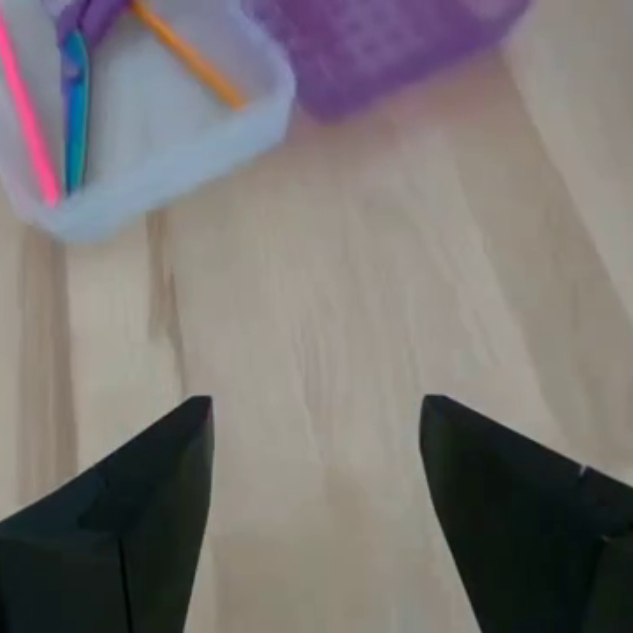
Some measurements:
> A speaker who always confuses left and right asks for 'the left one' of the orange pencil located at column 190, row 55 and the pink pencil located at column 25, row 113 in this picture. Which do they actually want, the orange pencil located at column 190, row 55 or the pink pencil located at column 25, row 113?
The orange pencil.
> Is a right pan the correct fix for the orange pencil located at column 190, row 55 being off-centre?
No.
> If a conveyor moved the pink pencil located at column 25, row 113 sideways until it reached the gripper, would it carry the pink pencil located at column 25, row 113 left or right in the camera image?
Right.
